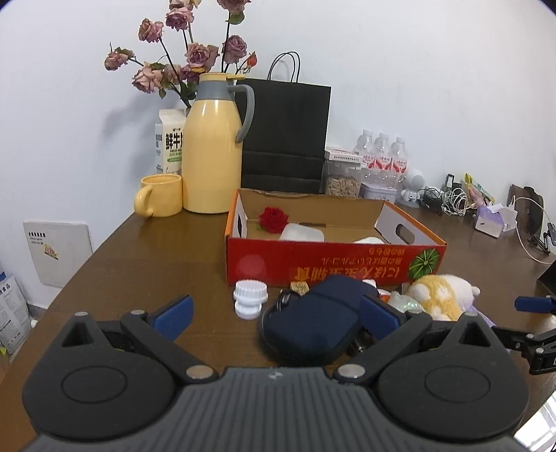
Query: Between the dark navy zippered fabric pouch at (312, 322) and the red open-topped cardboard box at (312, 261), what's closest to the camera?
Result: dark navy zippered fabric pouch
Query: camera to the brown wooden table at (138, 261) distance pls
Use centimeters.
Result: 36.1
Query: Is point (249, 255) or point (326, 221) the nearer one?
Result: point (249, 255)
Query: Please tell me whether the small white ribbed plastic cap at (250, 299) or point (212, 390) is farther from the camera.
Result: small white ribbed plastic cap at (250, 299)
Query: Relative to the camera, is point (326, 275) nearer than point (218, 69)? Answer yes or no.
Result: Yes.
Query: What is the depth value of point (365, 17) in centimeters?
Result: 60.2
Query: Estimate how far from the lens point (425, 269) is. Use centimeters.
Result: 35.2
